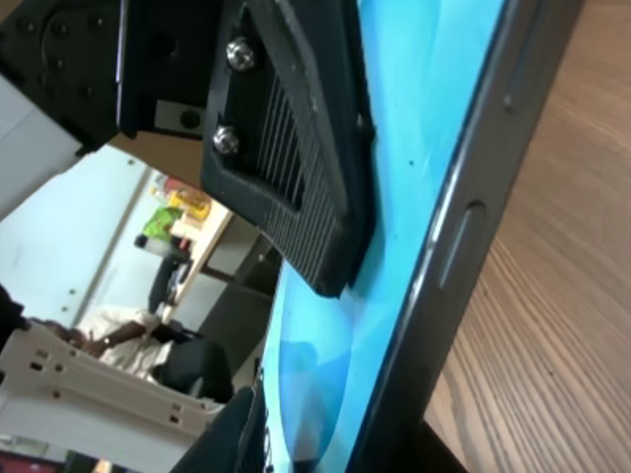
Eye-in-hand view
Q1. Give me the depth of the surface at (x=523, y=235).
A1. Around 18.3in.

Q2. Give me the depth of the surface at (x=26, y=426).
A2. Around 13.1in.

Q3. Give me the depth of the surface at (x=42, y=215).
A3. Around 105.0in.

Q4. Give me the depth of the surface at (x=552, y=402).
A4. Around 14.8in.

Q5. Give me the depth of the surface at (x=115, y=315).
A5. Around 100.8in.

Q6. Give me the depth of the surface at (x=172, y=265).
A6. Around 95.9in.

